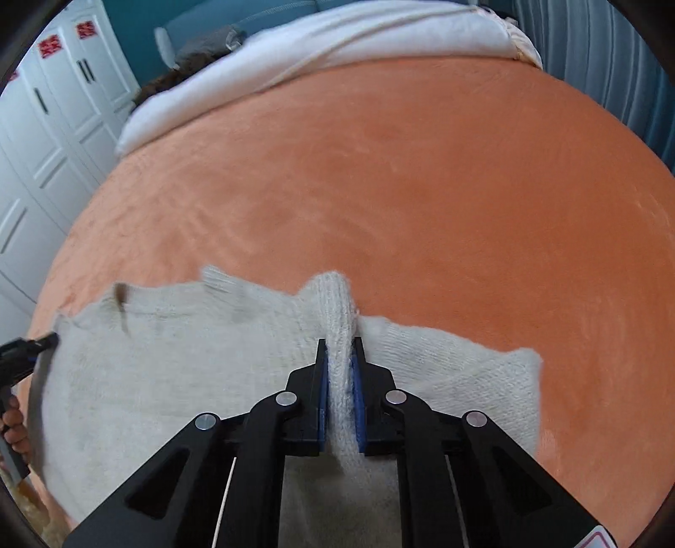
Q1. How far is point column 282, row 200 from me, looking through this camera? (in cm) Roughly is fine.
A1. 24 cm.

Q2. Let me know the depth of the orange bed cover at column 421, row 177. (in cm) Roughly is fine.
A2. 22 cm.

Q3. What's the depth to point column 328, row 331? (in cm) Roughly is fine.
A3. 13 cm.

